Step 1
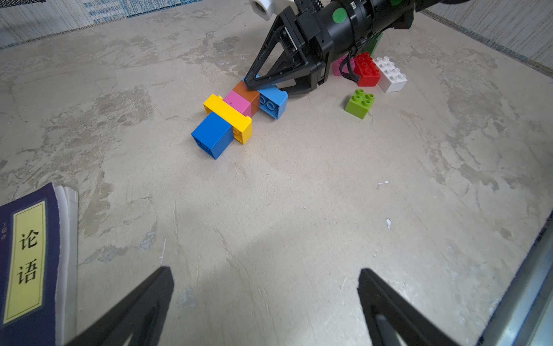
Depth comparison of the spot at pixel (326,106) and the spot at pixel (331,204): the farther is the spot at pixel (326,106).
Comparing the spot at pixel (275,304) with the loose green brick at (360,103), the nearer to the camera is the spot at pixel (275,304).
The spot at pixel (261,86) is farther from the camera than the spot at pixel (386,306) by 18.4cm.
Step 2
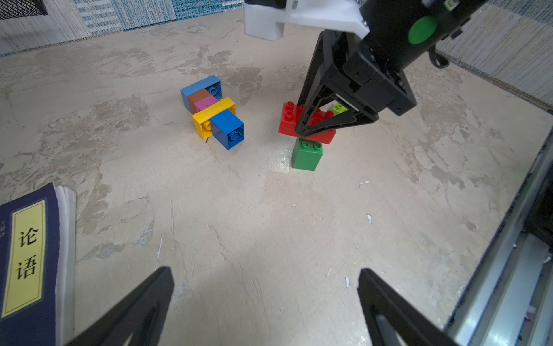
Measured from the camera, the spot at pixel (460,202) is 26.0cm away.
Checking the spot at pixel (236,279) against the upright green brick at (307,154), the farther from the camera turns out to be the upright green brick at (307,154).
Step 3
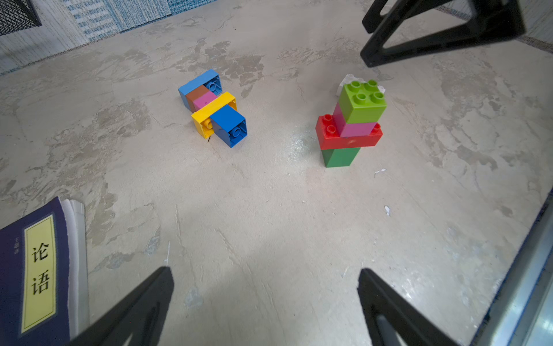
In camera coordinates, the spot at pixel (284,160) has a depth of 25.2cm.
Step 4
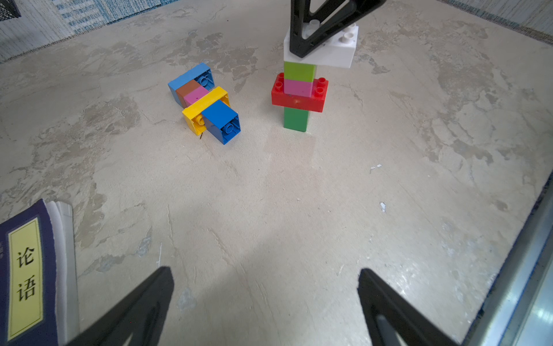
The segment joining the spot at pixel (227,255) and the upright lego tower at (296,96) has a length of 17.8cm.
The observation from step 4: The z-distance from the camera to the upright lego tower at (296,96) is 22.3cm.
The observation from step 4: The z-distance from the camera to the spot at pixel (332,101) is 29.3cm.
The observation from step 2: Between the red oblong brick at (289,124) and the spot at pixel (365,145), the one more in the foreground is the red oblong brick at (289,124).
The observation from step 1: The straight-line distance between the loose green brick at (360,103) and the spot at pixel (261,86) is 14.9cm.
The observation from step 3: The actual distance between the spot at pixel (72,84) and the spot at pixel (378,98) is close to 48.0cm.
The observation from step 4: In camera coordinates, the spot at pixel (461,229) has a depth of 20.5cm.
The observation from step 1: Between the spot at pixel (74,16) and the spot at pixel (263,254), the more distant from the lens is the spot at pixel (74,16).
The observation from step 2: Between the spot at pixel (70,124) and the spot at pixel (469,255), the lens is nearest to the spot at pixel (469,255).
